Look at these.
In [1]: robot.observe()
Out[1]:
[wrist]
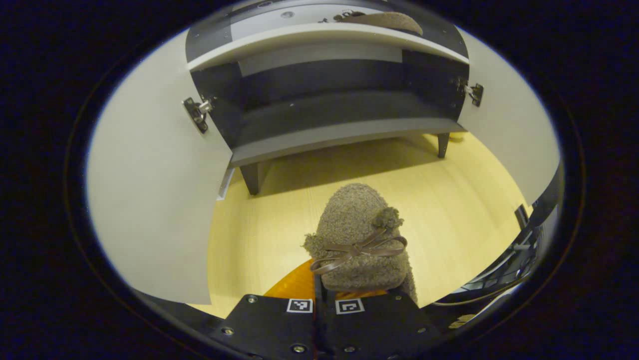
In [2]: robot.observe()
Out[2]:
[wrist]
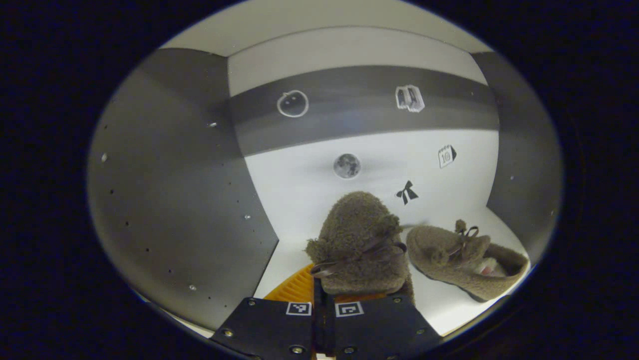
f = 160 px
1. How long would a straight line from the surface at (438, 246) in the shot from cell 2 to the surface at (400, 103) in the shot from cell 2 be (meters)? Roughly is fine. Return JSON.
{"estimate_m": 0.23}
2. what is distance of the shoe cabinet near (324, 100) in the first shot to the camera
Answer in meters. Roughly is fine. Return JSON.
{"estimate_m": 0.25}
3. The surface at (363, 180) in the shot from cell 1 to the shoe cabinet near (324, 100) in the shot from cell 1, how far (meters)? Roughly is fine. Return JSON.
{"estimate_m": 0.17}
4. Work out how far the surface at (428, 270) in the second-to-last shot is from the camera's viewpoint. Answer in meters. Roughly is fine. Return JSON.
{"estimate_m": 0.14}
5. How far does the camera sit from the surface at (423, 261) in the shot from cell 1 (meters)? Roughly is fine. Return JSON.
{"estimate_m": 0.16}
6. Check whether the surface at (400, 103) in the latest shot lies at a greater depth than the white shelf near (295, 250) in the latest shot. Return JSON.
{"estimate": false}
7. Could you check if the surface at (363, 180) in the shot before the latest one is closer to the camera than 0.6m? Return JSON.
{"estimate": true}
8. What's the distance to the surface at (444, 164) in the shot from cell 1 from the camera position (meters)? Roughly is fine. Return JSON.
{"estimate_m": 0.26}
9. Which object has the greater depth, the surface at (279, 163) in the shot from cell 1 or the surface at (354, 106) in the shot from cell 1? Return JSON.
{"estimate": "surface at (279, 163) in the shot from cell 1"}
